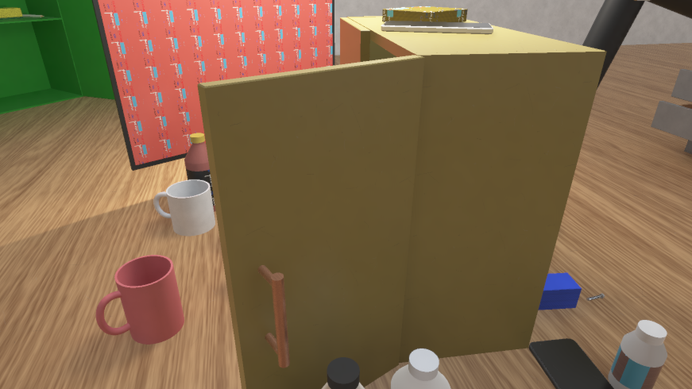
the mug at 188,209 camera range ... 34.3 inches.
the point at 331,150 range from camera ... 15.3 inches.
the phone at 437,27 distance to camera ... 23.1 inches.
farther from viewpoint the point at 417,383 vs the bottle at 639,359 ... The bottle at 639,359.
